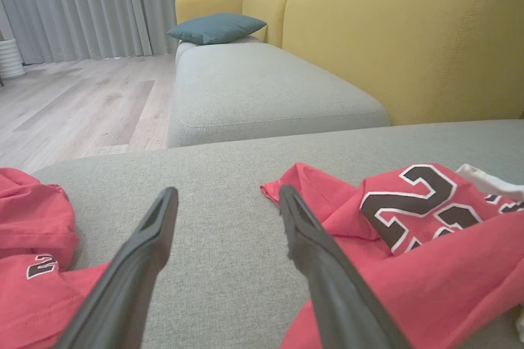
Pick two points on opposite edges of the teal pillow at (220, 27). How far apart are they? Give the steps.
Physical size ≈ 66.0 cm
Edge pixels: (167, 34), (265, 23)
Size in pixels = √((265 − 167)² + (34 − 23)²) = 99 px
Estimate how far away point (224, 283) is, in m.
0.208
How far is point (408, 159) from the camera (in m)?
0.338
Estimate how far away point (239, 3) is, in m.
2.464
